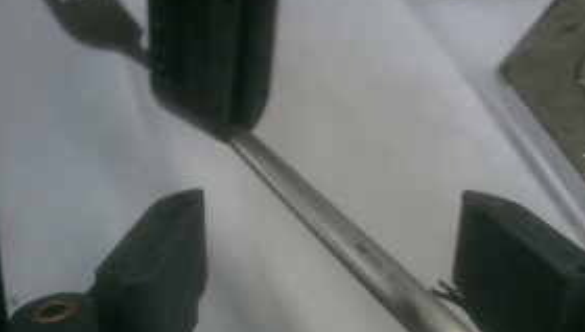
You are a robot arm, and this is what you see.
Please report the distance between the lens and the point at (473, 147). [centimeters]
22.2
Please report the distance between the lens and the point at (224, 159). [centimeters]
18.5
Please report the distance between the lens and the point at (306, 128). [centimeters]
20.3
